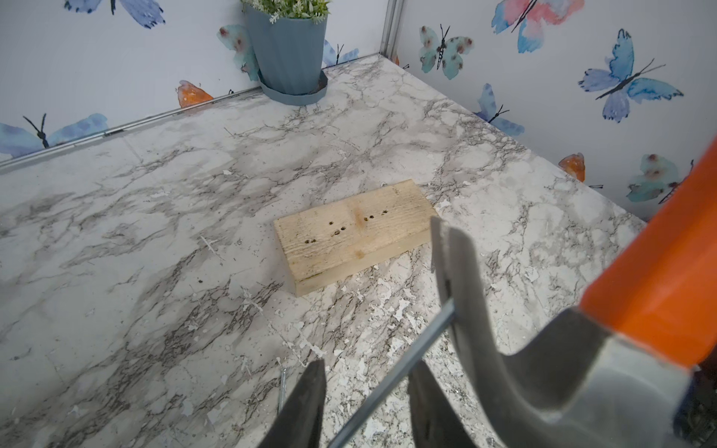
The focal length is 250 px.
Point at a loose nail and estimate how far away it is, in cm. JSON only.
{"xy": [282, 388], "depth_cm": 23.3}
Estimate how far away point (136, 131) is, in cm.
37.4
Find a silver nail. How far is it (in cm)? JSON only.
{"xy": [407, 356], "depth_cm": 8.7}
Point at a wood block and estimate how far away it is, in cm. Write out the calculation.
Position in the image: (352, 236)
Endpoints: (284, 259), (433, 207)
Apparent size = sqrt((433 - 284)^2 + (259 - 207)^2) = 158 px
True size ≈ 19.9 cm
Depth = focal length * true size / apparent size = 250 * 19.9 / 158 = 31.5 cm
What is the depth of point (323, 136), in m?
0.441
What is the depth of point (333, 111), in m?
0.487
